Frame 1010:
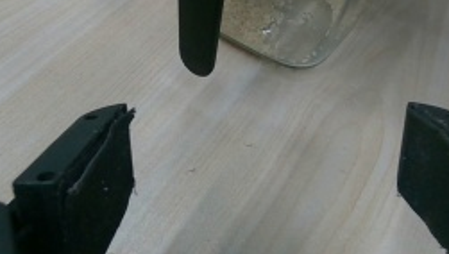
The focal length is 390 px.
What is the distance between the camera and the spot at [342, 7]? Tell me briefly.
About 19.7 cm.
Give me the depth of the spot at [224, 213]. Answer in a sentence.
It's 14.1 cm away.
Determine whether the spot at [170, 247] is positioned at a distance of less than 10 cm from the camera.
No.
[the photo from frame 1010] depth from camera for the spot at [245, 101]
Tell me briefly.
Estimated at 16.7 cm.
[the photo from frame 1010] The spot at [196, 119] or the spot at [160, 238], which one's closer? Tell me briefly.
the spot at [160, 238]
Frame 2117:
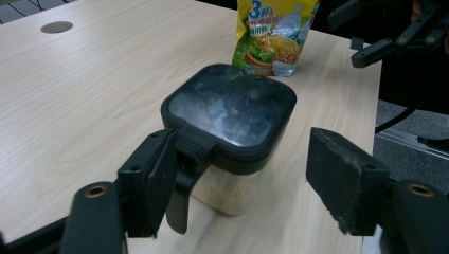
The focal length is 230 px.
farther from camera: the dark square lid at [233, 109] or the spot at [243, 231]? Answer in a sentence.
My answer is the spot at [243, 231].
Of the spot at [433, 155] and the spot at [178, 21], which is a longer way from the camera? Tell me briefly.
Farther: the spot at [433, 155]
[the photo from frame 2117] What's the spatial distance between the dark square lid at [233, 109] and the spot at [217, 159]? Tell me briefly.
roughly 3.3 cm
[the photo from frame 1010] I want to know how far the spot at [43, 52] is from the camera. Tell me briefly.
Roughly 17.9 cm.
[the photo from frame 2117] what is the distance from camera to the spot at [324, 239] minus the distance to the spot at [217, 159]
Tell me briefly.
About 4.7 cm further away.
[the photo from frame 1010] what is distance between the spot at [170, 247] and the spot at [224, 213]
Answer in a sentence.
That's roughly 2.2 cm.
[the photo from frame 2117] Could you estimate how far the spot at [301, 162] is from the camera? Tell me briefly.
Roughly 22.8 cm from the viewpoint.
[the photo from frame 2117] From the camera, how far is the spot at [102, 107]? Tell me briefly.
26.5 cm or so.
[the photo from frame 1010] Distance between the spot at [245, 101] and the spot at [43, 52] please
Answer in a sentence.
That's roughly 9.6 cm.
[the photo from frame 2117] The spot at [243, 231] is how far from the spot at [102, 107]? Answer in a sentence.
The distance is about 20.6 cm.
